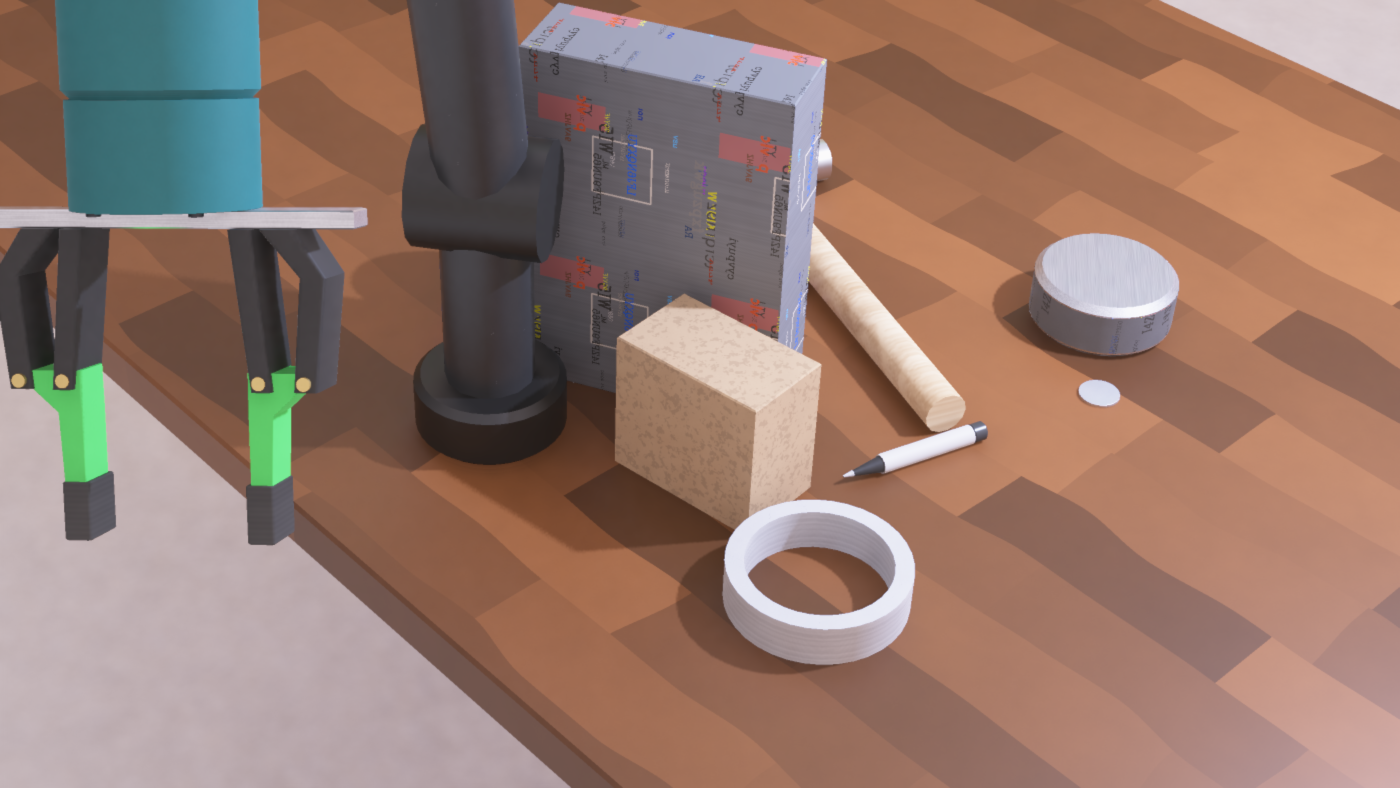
1. Between the pen seen at <923, 449> and the coin seen at <1099, 393>, how far is it?
0.12 meters.
2. From where the camera stands, is the spot at <733, 394> or the can seen at <1103, 294> closer?
The spot at <733, 394>.
3. how far is it the spot at <300, 35> to the can seen at <1103, 294>
0.62 meters.
